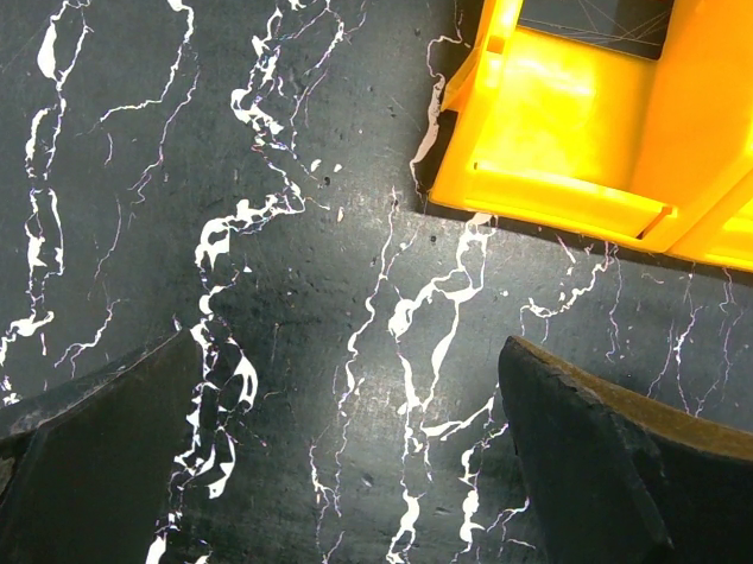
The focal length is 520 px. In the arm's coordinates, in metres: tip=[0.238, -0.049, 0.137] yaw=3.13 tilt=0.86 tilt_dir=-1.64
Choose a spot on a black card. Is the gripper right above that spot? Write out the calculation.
Black card: pixel (618, 23)
Spot straight below the gripper: (331, 312)
Offset right in the image ≈ 0.151 m
Offset up in the image ≈ 0.154 m
Image right, in the arm's axes = (cos(yaw), sin(yaw)) = (cos(3.13), sin(3.13)) = (-1.000, 0.012)
Image up, in the arm's axes = (-sin(yaw), cos(yaw)) = (-0.012, -1.000)
Move = offset right × image right + offset up × image up = 0.151 × (-1.000, 0.012) + 0.154 × (-0.012, -1.000) = (-0.153, -0.152) m
New position = tip + move = (0.238, -0.049) + (-0.153, -0.152) = (0.085, -0.201) m
Distance to move = √((-0.153)² + (-0.152)²) = 0.216 m
Lined up (within 0.02 m)? 0.216 ≥ 0.02, so no
